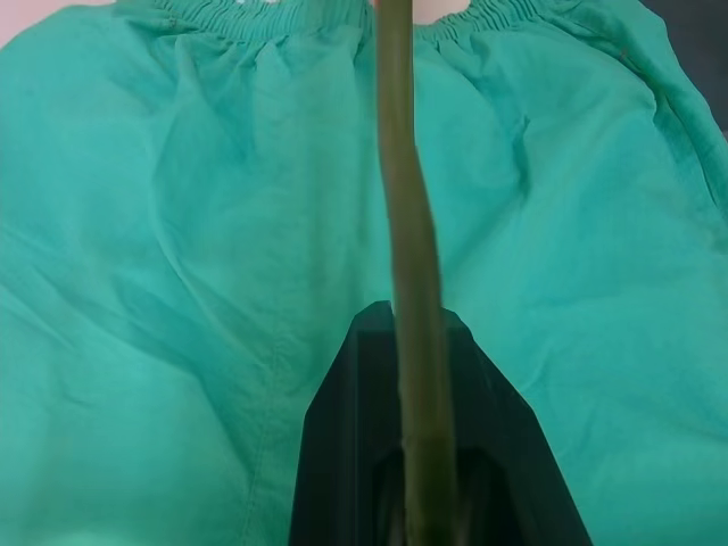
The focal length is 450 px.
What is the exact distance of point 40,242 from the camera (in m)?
0.188

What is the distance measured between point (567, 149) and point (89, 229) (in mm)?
200

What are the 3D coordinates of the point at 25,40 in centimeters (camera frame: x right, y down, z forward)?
(-16.6, -11.4, 21.7)

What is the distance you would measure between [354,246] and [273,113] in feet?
0.242

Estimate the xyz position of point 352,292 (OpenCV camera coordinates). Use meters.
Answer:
(-0.005, 0.007, 0.167)

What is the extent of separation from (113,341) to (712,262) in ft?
0.776

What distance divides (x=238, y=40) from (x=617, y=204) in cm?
19.3

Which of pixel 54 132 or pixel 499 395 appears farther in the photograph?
pixel 54 132

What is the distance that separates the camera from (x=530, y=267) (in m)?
0.173

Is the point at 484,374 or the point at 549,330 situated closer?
the point at 484,374

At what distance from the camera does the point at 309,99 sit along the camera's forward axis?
0.188 metres

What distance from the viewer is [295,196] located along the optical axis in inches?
7.01

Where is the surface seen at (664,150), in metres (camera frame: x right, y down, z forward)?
(0.133, -0.055, 0.197)

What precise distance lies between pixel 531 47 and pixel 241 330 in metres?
0.176

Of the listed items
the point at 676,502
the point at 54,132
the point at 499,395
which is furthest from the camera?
the point at 54,132

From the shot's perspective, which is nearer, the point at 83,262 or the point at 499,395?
the point at 499,395

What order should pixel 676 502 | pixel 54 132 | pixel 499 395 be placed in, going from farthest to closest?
pixel 54 132 → pixel 676 502 → pixel 499 395

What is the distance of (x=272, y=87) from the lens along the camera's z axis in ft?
0.658

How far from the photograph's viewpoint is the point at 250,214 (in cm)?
18.0

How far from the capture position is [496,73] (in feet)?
0.659

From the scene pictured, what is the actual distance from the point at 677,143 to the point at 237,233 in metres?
0.199

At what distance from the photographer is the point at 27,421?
6.40 inches

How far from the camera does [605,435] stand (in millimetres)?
157
